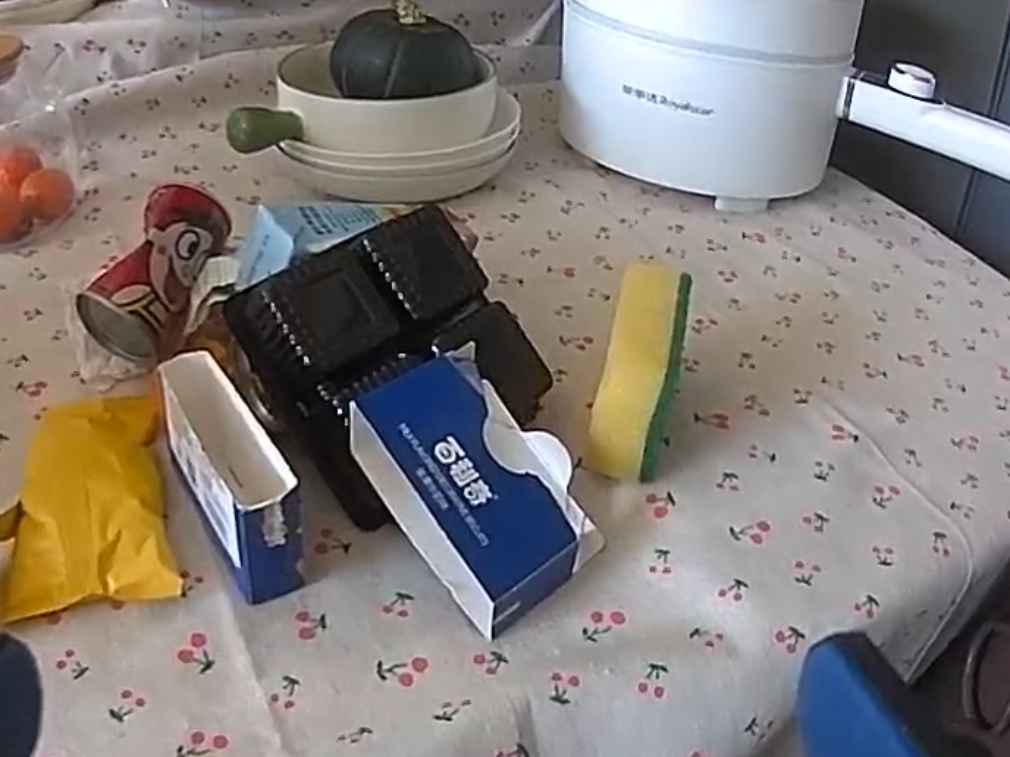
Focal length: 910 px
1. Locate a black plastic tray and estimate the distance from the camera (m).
(383,311), 0.368m
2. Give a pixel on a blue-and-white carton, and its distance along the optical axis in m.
(237,480), 0.309m
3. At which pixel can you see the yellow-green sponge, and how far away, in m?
(640,370), 0.344m
